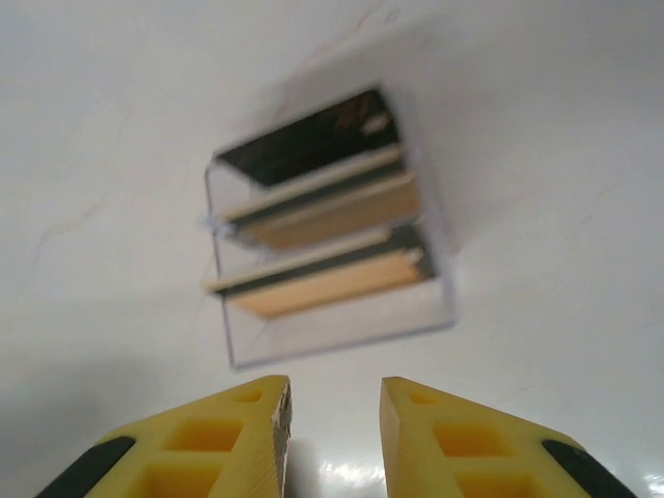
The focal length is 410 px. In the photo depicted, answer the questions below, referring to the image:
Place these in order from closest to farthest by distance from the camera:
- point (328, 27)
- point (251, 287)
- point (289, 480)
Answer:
1. point (251, 287)
2. point (328, 27)
3. point (289, 480)

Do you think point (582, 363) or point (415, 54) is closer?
point (582, 363)

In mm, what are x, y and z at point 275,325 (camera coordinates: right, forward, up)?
(-33, 246, -46)

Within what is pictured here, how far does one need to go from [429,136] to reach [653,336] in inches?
5.39

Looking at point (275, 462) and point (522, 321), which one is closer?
point (275, 462)

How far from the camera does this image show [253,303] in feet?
0.61

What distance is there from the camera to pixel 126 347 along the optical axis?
0.954ft

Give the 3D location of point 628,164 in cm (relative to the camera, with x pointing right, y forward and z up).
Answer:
(13.2, 17.9, 3.7)

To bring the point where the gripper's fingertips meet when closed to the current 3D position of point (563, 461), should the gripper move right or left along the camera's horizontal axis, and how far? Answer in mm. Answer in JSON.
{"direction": "right", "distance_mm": 32}

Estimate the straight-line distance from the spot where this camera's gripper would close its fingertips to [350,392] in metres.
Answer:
0.15

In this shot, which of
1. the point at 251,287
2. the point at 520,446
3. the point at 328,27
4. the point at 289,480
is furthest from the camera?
the point at 289,480

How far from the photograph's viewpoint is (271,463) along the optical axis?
0.07 meters

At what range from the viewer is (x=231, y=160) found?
0.662 feet

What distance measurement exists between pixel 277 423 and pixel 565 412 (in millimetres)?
174

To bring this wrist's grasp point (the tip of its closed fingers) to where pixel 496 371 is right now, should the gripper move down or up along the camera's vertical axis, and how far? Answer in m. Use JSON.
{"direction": "down", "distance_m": 0.028}

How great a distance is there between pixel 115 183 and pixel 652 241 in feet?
1.04

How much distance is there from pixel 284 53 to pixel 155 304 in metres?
0.18

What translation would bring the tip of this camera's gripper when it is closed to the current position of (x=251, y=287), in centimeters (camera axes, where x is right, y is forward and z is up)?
(-3.4, 7.7, 1.7)

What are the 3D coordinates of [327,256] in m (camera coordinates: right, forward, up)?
(-0.001, 0.153, -0.003)

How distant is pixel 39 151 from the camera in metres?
0.31

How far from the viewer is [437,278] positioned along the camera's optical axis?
211mm

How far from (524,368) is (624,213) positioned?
85 millimetres

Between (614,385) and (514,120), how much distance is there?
0.430ft

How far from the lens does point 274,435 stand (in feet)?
0.24

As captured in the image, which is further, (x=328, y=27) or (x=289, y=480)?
(x=289, y=480)

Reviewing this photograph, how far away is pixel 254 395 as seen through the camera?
7.9 cm

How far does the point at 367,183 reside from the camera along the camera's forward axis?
6.88 inches
